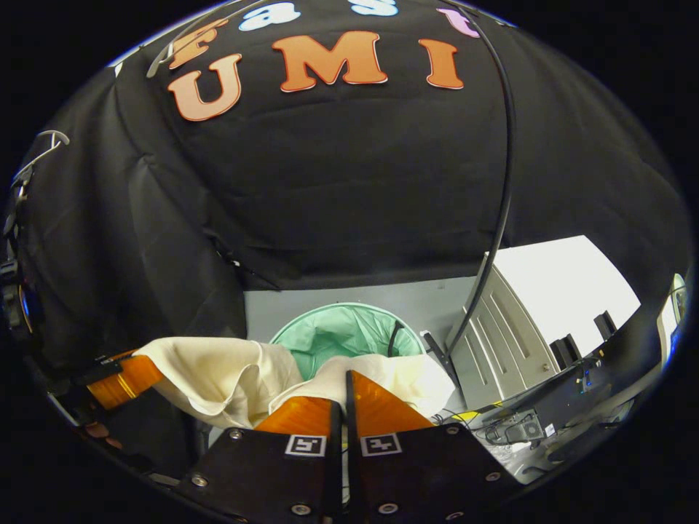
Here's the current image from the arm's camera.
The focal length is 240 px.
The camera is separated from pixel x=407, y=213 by one thousand fifteen millimetres.
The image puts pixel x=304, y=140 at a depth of seven hundred forty-eight millimetres.
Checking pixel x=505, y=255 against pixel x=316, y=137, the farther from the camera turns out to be pixel x=316, y=137.
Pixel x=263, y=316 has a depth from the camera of one thousand three hundred forty-two millimetres.
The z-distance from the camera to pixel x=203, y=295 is one thousand forty-two millimetres.
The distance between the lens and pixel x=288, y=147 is seven hundred sixty-six millimetres.
